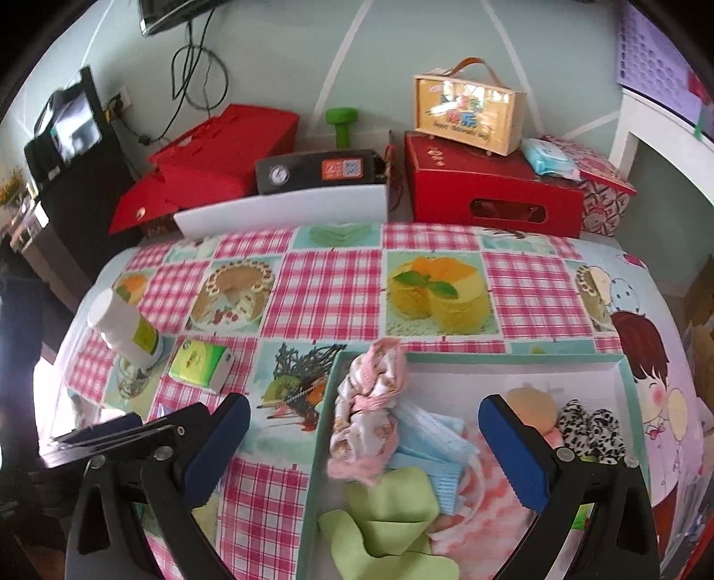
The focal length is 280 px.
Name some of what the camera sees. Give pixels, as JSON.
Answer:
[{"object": "tray", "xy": [624, 371]}]

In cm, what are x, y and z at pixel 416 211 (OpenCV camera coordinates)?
(8.7, -16.4, 41.0)

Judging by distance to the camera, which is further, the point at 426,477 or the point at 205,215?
the point at 205,215

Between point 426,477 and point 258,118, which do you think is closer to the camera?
point 426,477

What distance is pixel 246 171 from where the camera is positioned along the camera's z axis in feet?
1.197

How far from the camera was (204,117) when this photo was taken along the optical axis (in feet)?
1.611

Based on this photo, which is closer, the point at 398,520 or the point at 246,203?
the point at 398,520

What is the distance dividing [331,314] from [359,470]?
0.164 meters

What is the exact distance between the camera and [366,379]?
0.609ft

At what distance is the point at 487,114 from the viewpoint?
34.7 centimetres

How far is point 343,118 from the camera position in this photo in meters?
0.480

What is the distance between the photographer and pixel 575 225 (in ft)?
1.233

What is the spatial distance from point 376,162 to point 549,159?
0.317 m

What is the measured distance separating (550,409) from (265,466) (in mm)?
237

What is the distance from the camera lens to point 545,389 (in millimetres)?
204

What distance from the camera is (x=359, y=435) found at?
167mm

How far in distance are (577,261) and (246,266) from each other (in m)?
0.453

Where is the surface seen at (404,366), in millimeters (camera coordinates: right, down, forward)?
(30, 37, 190)
